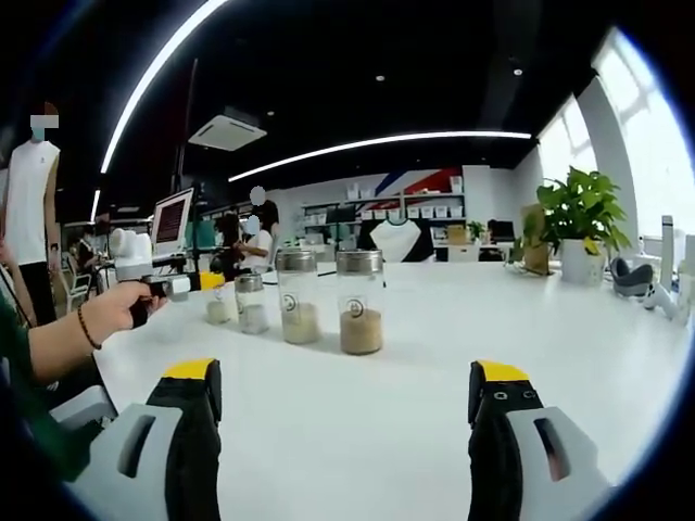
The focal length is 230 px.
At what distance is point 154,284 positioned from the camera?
0.801 feet

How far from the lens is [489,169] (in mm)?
3936

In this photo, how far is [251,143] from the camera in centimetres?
332.6

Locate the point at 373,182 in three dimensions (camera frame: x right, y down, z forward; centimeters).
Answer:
(64.2, -176.8, 498.5)

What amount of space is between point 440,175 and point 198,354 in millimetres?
5136

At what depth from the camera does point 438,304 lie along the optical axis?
0.429 meters

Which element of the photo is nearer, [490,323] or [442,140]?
[490,323]

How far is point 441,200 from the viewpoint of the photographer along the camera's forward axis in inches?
174.29

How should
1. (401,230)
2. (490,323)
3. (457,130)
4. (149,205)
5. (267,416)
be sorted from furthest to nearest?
(149,205)
(457,130)
(401,230)
(490,323)
(267,416)

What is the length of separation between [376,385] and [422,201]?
4904 mm

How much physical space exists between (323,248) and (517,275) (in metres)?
3.687

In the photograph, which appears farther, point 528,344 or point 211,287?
point 211,287

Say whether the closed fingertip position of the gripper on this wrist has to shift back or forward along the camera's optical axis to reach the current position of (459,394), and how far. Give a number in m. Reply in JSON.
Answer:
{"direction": "forward", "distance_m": 0.033}

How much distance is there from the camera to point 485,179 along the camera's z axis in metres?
3.981

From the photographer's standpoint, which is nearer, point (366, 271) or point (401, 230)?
point (366, 271)

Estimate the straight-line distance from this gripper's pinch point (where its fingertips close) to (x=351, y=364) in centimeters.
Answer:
12.6

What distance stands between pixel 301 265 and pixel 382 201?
4938mm

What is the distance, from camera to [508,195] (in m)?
3.801

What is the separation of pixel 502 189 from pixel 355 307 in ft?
16.799

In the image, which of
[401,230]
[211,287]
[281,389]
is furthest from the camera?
[401,230]

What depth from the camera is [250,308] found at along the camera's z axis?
0.321 metres

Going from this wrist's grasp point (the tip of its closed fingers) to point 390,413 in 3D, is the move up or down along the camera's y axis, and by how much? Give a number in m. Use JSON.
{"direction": "down", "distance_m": 0.066}

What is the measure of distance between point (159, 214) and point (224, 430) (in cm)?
103.4

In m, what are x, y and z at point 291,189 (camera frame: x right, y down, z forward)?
(-1.265, -1.717, 5.244)

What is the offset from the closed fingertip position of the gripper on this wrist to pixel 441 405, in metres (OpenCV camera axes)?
(0.069, 0.064, 0.025)

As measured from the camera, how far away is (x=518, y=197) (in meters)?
3.656

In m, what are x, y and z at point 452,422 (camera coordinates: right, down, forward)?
(0.081, 0.122, 0.129)
